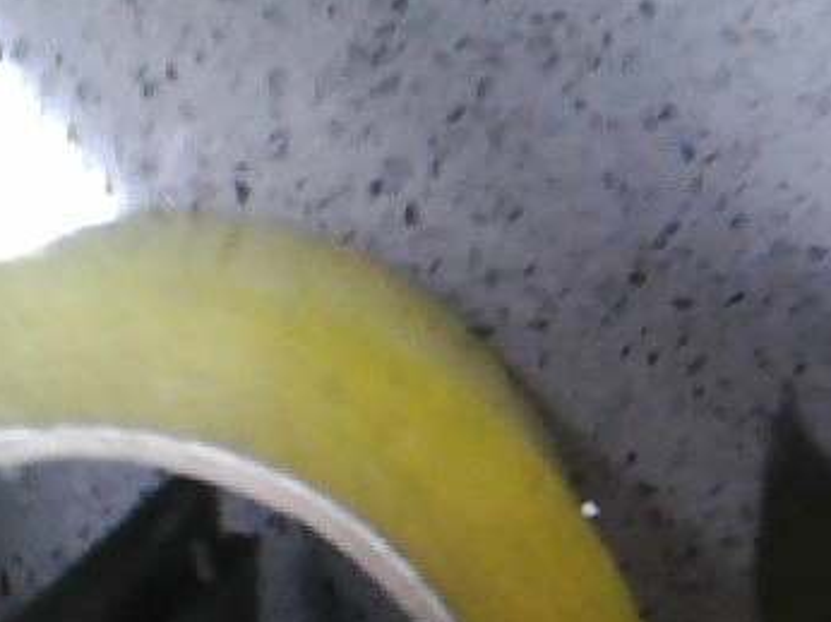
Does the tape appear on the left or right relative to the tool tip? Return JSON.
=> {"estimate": "left"}
